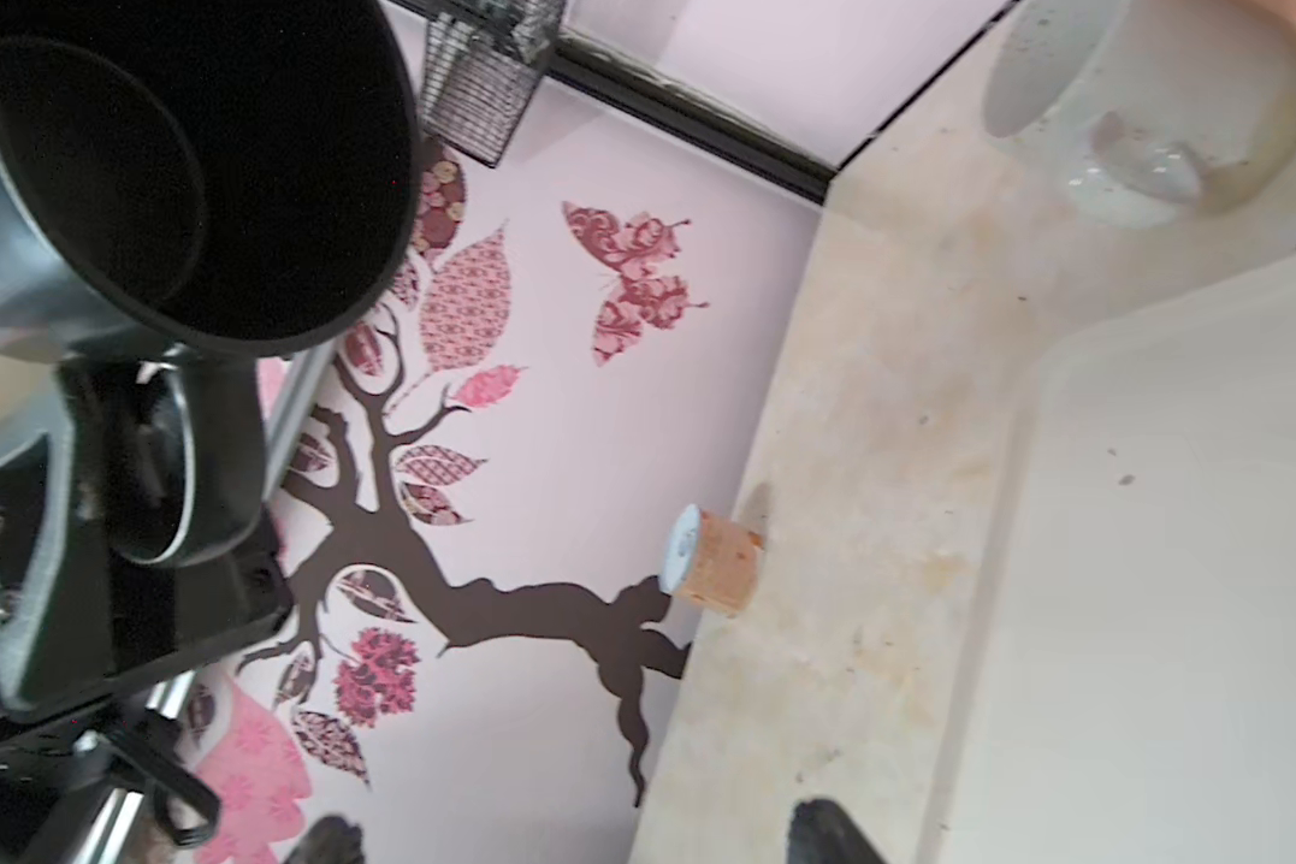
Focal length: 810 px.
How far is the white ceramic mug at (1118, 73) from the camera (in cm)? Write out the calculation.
True span ≈ 12.1 cm
Opposite edges: (1022, 4), (1266, 180)
Span in pixels = √((1266 − 1022)² + (180 − 4)²) = 301 px
Distance = focal length × true span / span in pixels = 810 × 12.1 / 301 = 32.6 cm
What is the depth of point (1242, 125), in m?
0.301
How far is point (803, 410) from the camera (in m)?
0.716
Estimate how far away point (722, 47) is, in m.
0.832
